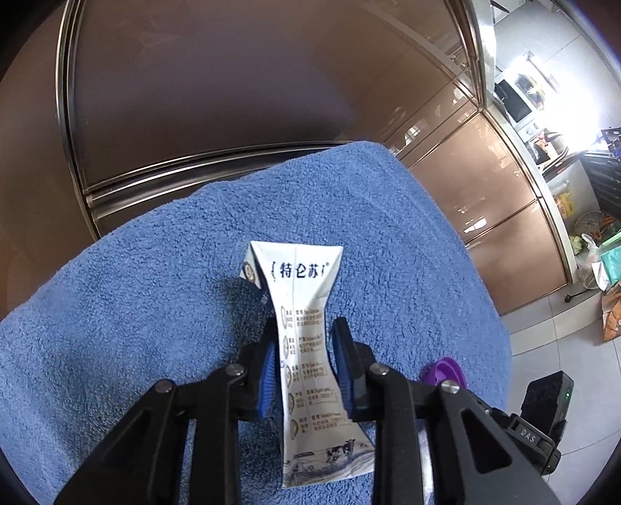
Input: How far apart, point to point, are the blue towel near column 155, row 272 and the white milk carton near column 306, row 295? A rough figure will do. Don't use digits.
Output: nine centimetres
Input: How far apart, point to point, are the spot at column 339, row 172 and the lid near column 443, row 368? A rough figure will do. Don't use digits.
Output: twenty-four centimetres
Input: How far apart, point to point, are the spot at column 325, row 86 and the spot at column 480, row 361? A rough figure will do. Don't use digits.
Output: forty-three centimetres
